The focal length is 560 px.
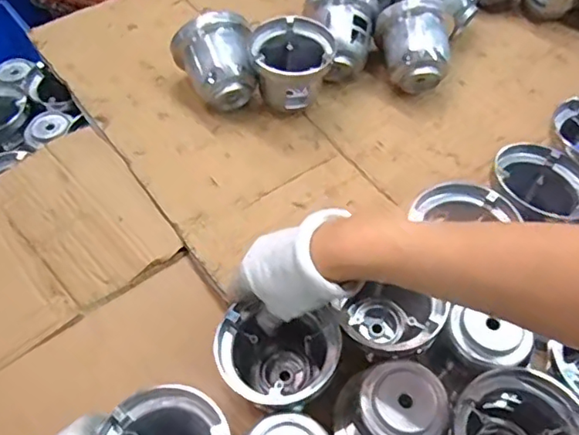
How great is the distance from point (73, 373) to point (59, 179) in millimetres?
205

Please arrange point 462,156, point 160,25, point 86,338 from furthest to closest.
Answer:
point 160,25 → point 462,156 → point 86,338

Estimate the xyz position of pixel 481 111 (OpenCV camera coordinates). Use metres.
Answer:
(0.229, -0.126, 0.668)

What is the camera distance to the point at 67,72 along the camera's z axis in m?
0.68

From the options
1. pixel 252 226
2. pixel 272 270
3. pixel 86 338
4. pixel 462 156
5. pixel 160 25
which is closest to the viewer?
pixel 272 270

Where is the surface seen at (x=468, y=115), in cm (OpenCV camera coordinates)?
(21.1, -12.1, 66.1)

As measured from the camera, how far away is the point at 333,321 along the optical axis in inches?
17.19

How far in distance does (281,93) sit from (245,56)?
0.06 meters

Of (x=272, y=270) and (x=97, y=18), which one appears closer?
(x=272, y=270)

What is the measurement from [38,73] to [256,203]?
0.36 meters

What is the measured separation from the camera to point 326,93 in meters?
0.67

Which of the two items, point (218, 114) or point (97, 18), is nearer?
point (218, 114)

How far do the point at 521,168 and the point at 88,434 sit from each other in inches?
17.65

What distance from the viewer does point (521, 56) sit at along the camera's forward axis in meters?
0.72

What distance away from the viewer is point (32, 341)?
1.612 feet

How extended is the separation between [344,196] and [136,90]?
11.05 inches

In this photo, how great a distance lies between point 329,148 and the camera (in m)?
0.63

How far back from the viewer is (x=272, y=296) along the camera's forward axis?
1.313ft

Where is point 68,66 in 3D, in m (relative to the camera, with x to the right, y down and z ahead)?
(-0.274, -0.188, 0.684)

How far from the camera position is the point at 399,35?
2.131ft

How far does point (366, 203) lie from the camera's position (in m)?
0.58

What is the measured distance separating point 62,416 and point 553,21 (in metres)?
0.74

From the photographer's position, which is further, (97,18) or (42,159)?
(97,18)
